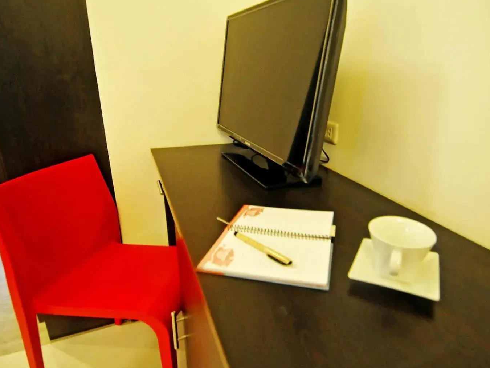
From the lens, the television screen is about 0.883m away.
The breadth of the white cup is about 0.093m.
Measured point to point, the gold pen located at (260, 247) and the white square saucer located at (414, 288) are 0.237m apart.
